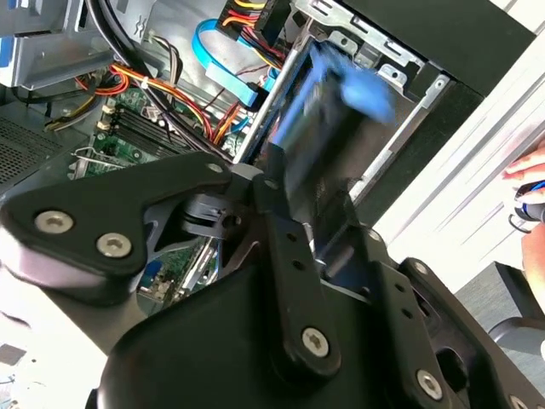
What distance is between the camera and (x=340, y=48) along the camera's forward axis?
7.65 inches

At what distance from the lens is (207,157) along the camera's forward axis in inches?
4.47

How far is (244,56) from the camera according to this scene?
1.130 ft

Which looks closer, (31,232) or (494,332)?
(31,232)

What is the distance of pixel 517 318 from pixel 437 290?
706mm

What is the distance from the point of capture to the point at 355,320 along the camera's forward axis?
0.084 meters

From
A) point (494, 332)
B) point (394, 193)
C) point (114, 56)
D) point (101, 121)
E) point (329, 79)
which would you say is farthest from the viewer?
point (494, 332)

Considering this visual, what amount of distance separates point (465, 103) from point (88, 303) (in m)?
0.205

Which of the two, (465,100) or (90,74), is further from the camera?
(90,74)

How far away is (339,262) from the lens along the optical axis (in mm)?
124

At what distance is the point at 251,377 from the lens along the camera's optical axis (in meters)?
0.060

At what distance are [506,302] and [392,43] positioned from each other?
1893 millimetres

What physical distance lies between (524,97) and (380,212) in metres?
0.252

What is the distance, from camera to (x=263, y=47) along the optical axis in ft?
0.777

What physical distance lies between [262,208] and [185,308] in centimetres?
4.2

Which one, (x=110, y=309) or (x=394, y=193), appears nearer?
(x=110, y=309)

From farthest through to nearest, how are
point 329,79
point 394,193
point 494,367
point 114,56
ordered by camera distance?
1. point 114,56
2. point 394,193
3. point 329,79
4. point 494,367

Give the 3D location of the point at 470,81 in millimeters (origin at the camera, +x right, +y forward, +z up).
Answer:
(109, 183, 66)

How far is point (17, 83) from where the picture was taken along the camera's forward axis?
0.714ft

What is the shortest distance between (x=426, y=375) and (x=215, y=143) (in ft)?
0.892

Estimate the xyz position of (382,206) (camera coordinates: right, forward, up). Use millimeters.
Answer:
(74, 225, -3)

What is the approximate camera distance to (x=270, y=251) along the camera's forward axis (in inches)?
3.29

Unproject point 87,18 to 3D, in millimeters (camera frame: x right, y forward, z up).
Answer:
(-140, 254, 141)
